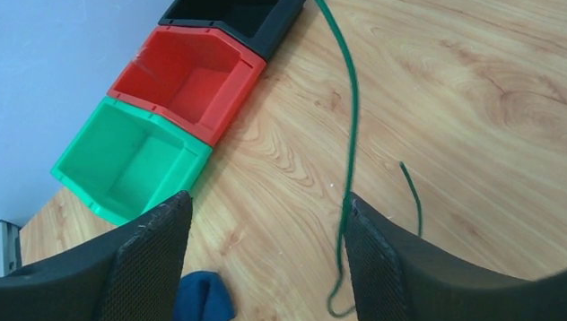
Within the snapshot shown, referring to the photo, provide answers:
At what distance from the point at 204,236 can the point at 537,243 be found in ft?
0.97

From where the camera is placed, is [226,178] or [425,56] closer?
[425,56]

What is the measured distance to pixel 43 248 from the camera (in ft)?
1.81

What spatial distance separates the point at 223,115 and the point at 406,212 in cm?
22.7

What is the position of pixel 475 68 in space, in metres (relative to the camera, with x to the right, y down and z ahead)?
(0.173, -0.083, 0.344)

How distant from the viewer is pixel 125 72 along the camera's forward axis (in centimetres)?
50.6

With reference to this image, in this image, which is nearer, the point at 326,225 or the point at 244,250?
the point at 326,225

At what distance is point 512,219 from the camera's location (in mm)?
274

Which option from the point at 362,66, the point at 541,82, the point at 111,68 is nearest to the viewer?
the point at 541,82

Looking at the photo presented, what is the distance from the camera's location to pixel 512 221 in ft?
0.90

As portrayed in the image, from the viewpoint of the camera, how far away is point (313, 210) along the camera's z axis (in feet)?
1.18

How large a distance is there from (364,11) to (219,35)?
17.3 cm

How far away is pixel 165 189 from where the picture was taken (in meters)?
0.41

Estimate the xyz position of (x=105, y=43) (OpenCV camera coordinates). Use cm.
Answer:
(-27.4, -18.0, 58.4)

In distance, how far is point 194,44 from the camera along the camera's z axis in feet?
1.61

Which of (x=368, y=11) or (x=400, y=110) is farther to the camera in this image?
(x=368, y=11)

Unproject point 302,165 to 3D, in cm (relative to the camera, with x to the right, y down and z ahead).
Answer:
(1.9, 0.5, 39.0)

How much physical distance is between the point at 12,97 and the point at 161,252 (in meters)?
0.59

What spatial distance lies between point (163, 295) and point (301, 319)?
8.91 inches

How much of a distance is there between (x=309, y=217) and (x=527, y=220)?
172 mm

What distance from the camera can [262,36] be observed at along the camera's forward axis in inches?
17.94

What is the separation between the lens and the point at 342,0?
480mm

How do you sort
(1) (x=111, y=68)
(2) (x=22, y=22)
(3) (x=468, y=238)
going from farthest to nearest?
(1) (x=111, y=68) > (2) (x=22, y=22) > (3) (x=468, y=238)
